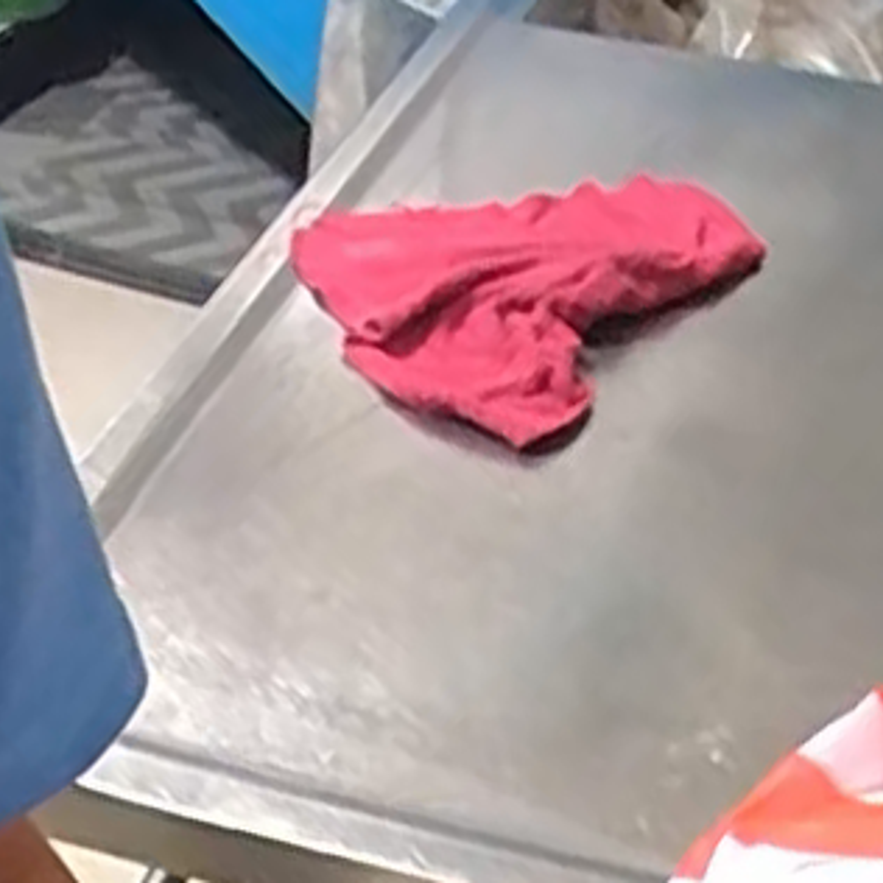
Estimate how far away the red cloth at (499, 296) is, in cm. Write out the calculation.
Endpoints: (318, 305), (765, 250)
True size ≈ 28.1 cm
Apparent size = sqrt((765 - 318)^2 + (305 - 250)^2) = 450 px
Focal length ≈ 1650 px
Depth = focal length * true size / apparent size = 1650 * 28.1 / 450 = 103.0 cm
